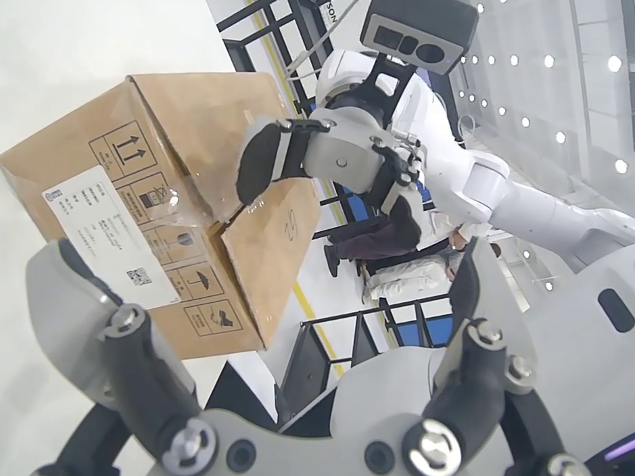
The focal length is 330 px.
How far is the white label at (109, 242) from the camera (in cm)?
27.5
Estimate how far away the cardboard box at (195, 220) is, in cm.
25.7
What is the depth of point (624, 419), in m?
0.314
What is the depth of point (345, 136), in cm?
24.1
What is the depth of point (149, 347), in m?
0.073
